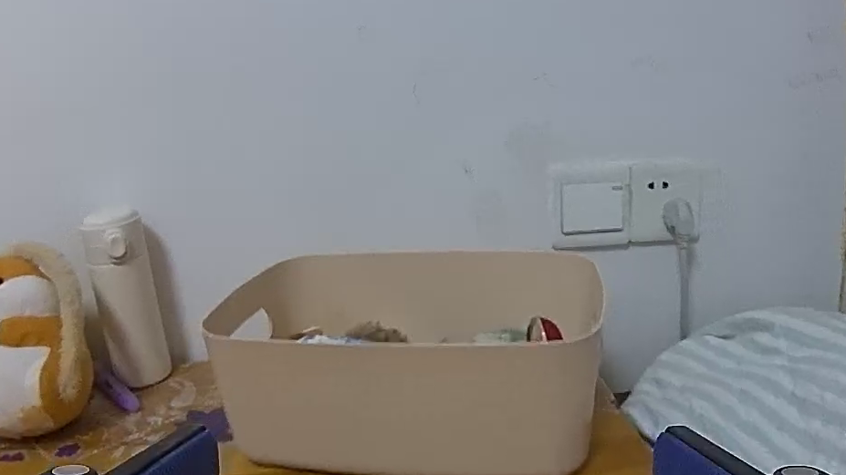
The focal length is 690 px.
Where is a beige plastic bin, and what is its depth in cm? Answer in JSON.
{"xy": [412, 391], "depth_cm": 44.1}
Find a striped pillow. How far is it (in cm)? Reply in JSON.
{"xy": [841, 400], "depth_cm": 45.8}
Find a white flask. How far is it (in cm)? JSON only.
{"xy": [125, 294], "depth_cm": 61.3}
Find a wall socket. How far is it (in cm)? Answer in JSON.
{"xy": [654, 200], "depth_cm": 70.7}
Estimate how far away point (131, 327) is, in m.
0.623
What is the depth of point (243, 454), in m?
0.509
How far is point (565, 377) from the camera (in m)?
0.428
